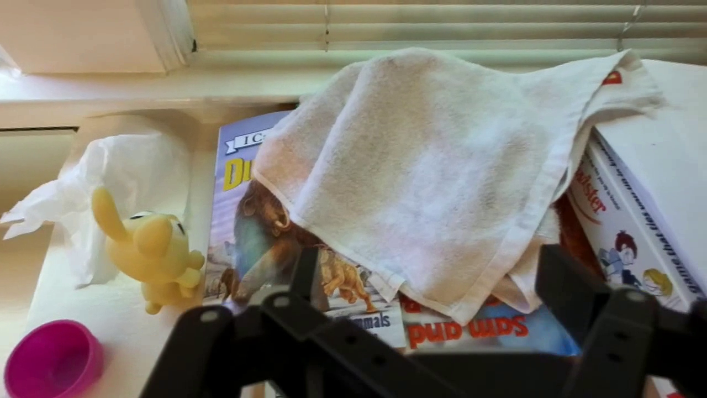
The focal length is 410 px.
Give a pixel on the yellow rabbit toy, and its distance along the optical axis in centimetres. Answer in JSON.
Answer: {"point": [151, 249], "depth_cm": 25.8}
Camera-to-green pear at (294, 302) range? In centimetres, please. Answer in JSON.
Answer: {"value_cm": null}
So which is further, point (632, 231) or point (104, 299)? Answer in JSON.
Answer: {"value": "point (104, 299)"}
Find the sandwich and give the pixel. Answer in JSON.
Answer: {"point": null}
